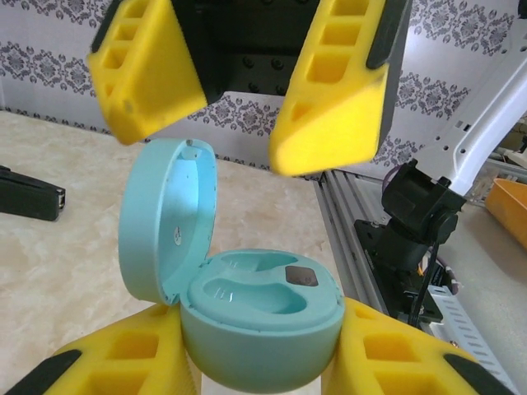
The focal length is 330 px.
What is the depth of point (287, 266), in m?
0.094
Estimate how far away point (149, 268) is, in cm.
6.3
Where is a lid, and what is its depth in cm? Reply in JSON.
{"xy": [182, 217], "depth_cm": 8.9}
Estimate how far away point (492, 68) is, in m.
0.352
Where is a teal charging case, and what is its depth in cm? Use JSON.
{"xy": [240, 322], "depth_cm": 6.3}
